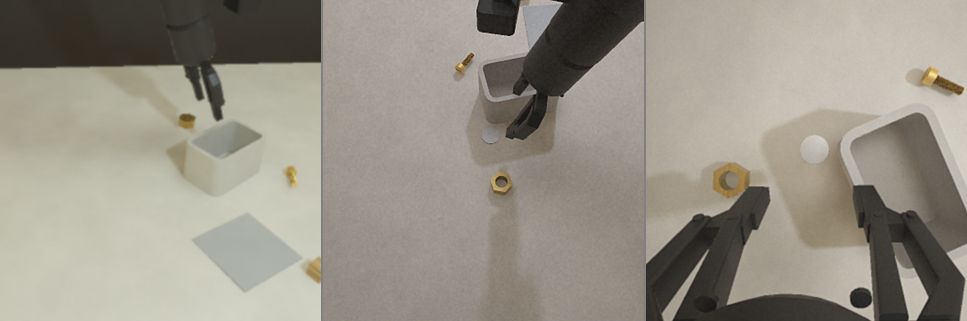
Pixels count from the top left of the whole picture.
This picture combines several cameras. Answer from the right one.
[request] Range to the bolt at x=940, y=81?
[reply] 19.0 cm
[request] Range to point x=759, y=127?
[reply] 21.4 cm
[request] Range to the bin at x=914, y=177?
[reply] 20.0 cm
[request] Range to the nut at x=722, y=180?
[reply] 21.0 cm
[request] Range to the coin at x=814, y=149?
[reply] 20.8 cm
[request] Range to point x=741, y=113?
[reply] 21.5 cm
